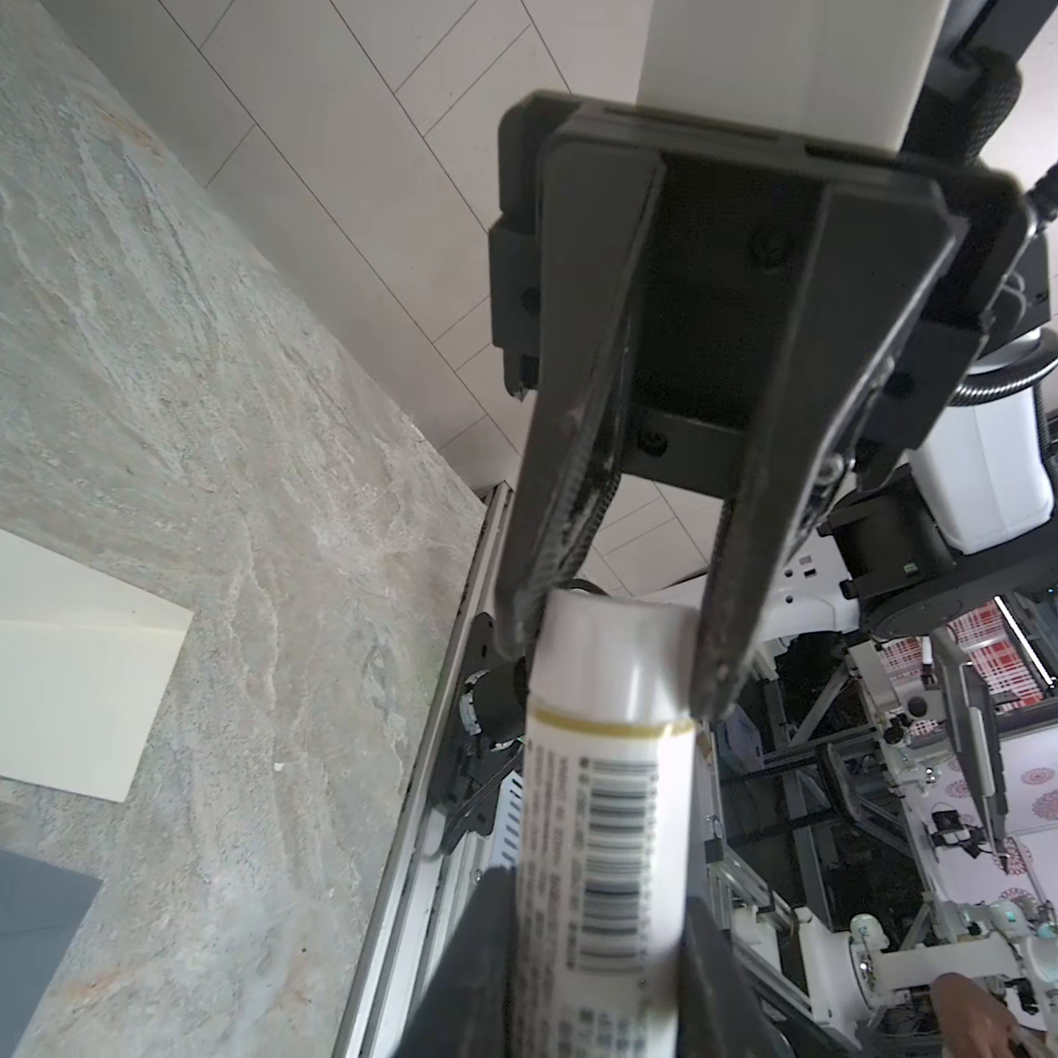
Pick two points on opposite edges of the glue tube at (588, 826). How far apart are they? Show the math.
Actual size ≈ 2.3 cm
Opposite edges: (523, 823), (688, 832)
Size in pixels = √((688 − 523)² + (832 − 823)²) = 165 px
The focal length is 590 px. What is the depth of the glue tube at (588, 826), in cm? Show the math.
Depth = focal length × actual size / size in pixels = 590 × 2.3 / 165 = 8.2 cm
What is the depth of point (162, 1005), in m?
0.289
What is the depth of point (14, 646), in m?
0.292
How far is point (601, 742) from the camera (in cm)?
7.7
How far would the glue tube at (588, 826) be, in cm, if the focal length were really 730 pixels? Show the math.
Depth = focal length × actual size / size in pixels = 730 × 2.3 / 165 = 10.2 cm
